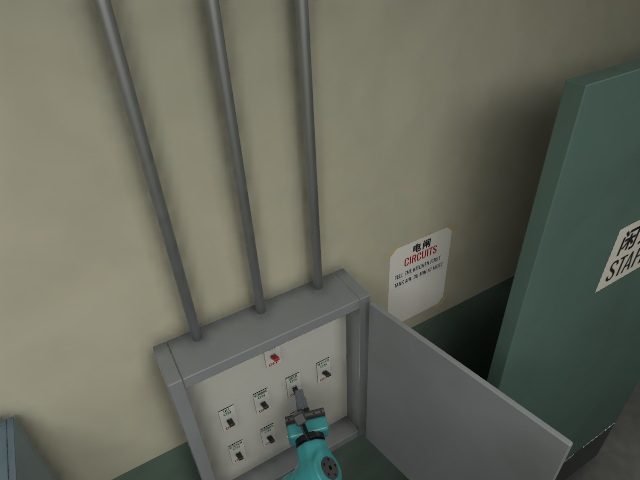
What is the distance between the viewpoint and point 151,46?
2.322ft

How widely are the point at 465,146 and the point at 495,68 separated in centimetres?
19.2

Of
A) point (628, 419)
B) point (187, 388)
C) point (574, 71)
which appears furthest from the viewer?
point (628, 419)

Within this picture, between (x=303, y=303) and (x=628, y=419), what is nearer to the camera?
(x=303, y=303)

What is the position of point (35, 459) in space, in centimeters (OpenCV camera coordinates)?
(-55.9, 43.2, 92.1)

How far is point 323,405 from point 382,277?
406 mm

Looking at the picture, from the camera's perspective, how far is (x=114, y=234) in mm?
825

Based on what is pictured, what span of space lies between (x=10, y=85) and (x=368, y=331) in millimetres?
871

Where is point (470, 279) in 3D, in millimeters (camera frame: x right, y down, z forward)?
(490, 129, 1526)

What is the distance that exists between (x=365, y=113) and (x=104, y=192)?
0.527 m

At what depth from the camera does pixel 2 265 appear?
2.474 feet

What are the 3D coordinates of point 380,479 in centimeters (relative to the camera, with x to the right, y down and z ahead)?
(25.2, 99.8, 195.2)

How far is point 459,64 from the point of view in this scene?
1.042m

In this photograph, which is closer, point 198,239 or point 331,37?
point 331,37

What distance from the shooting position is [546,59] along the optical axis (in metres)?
1.183

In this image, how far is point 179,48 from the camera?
0.729 m

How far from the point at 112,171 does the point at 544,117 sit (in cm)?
112.2

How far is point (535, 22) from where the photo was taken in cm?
109.9

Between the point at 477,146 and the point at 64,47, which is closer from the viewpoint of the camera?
the point at 64,47

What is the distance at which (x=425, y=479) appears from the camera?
3.991ft

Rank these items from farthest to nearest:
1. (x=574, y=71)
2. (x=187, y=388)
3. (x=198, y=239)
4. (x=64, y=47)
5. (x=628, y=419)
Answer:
(x=628, y=419)
(x=574, y=71)
(x=187, y=388)
(x=198, y=239)
(x=64, y=47)

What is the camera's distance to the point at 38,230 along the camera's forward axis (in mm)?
756

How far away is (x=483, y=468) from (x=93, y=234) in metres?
0.909
